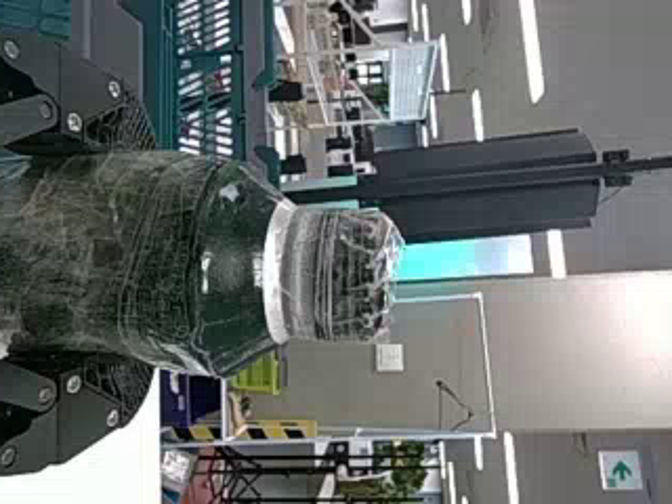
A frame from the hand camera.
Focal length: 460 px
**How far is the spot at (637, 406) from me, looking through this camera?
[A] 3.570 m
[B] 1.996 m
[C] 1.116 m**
B

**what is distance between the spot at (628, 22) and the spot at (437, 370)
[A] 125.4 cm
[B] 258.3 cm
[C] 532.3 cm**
B

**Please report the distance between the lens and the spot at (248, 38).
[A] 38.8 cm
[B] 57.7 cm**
B

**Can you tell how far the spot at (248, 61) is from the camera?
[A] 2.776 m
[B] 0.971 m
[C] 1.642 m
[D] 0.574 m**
D

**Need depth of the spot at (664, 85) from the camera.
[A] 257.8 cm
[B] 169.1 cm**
A

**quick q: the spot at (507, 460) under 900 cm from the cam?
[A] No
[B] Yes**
B

